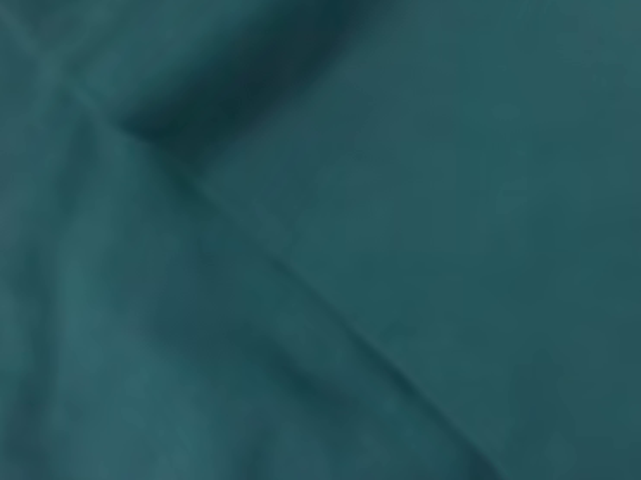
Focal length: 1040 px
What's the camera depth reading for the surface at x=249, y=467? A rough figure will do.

8 inches

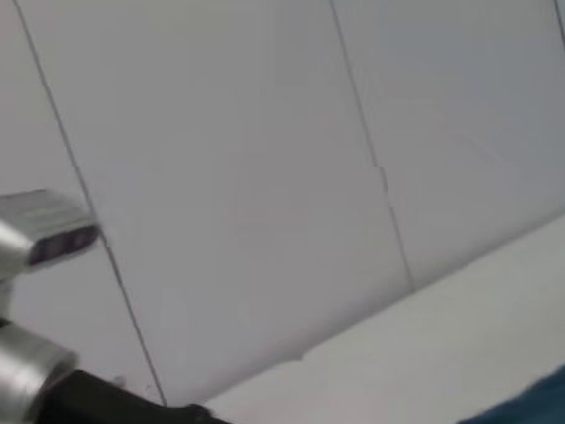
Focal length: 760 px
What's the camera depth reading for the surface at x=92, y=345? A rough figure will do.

32 inches

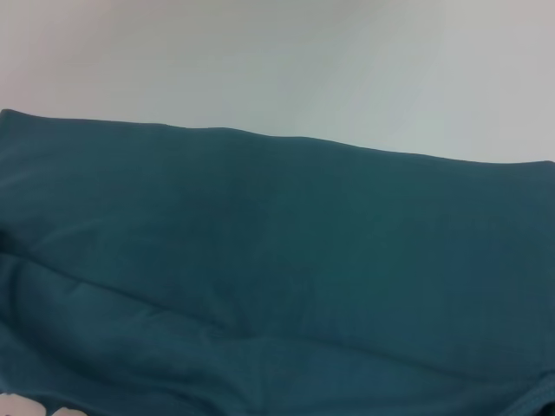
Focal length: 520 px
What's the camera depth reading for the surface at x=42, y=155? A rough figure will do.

19 inches

